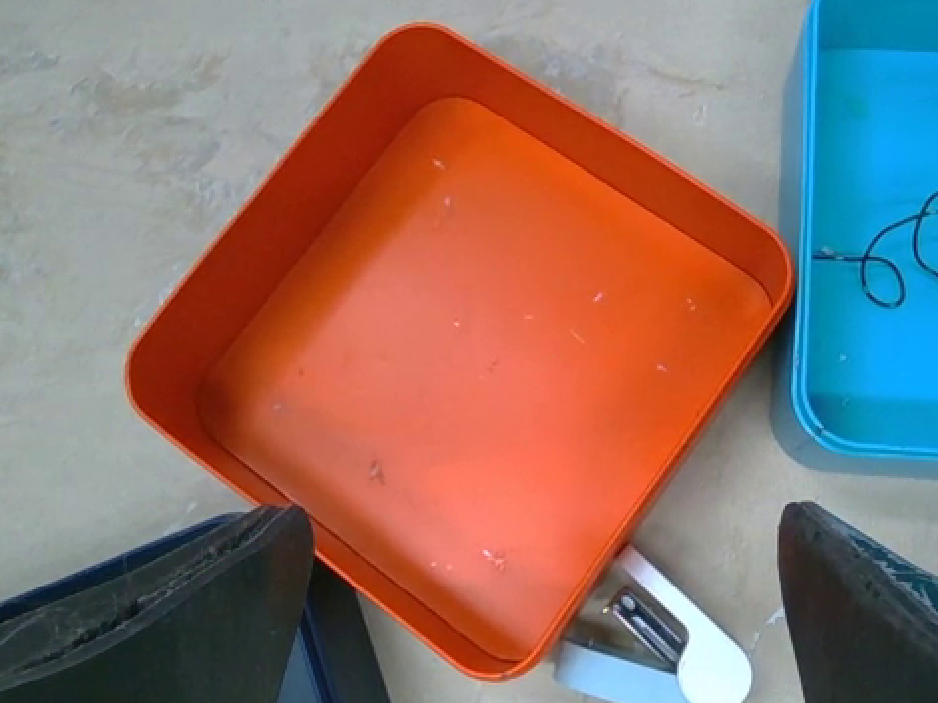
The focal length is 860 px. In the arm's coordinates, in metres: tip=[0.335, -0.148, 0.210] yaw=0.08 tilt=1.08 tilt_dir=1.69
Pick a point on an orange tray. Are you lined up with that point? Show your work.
Orange tray: at (445, 351)
Where the gripper would land if lowered straight down: (586, 558)
Offset right in the picture ~ -0.062 m
Offset up in the picture ~ 0.086 m
Picture right, in the arm's axes = (cos(yaw), sin(yaw)) = (cos(0.08), sin(0.08)) = (0.997, 0.080)
Picture up, in the arm's axes = (-sin(yaw), cos(yaw)) = (-0.080, 0.997)
Move = offset right * picture right + offset up * picture up = -0.062 * (0.997, 0.080) + 0.086 * (-0.080, 0.997) = (-0.069, 0.081) m
Goal = tip + move = (0.335, -0.148) + (-0.069, 0.081) = (0.266, -0.067) m
Length of the move = sqrt((-0.069)**2 + 0.081**2) = 0.106 m
Lined up (within 0.02 m)? 0.106 >= 0.02, so no
